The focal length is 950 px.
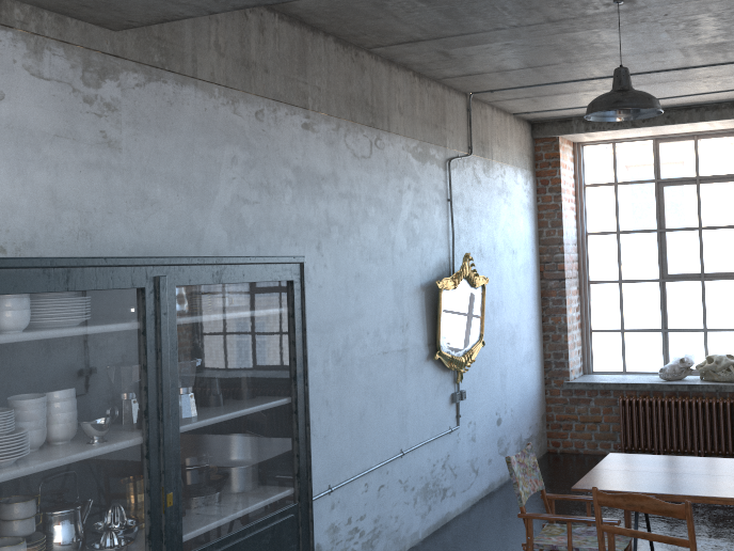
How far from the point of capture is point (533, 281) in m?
10.9

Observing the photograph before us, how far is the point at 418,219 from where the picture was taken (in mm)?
7951

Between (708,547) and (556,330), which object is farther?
(556,330)

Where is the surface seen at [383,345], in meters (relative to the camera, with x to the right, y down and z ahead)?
(0.13, 0.53, 7.26)

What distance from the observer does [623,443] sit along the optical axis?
1055 centimetres

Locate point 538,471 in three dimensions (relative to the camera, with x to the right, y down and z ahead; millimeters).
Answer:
(1147, 1309, 6356)

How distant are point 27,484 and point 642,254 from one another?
925 centimetres

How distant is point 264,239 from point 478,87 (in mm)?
3785

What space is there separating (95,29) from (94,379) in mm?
1807

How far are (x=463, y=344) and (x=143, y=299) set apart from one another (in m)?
5.09

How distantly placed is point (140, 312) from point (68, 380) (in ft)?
1.53

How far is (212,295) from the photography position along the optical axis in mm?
4365

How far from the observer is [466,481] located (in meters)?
8.76

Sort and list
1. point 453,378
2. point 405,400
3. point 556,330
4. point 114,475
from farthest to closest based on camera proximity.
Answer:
point 556,330
point 453,378
point 405,400
point 114,475

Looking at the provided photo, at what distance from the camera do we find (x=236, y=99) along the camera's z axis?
5.58m

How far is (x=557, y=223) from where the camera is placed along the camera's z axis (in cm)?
1105

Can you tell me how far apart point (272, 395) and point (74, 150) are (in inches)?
59.9

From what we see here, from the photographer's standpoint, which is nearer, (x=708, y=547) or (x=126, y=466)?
(x=126, y=466)

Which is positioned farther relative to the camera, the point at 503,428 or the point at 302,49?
the point at 503,428

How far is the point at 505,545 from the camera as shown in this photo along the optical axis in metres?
7.54

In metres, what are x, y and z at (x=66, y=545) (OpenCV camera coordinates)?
(-1.09, 0.98, 3.53)

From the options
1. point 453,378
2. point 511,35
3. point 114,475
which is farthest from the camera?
point 453,378

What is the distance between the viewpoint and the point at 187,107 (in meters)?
5.15
